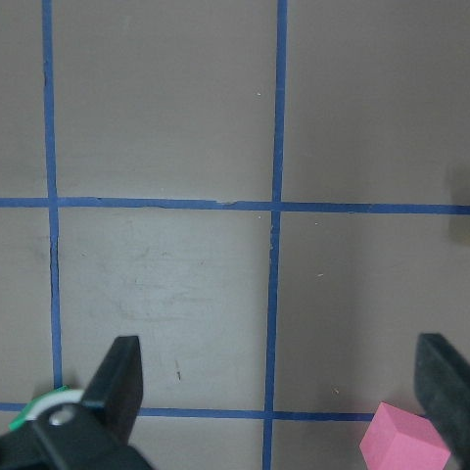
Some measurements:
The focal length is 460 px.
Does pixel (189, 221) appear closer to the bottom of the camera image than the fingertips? No.
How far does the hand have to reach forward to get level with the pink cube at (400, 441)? Estimated 25.4 cm.
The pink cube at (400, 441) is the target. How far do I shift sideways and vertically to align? Translate 13.6 cm to the right and 22.2 cm down.
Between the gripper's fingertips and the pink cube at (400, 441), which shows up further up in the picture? The gripper's fingertips are further up in the picture.
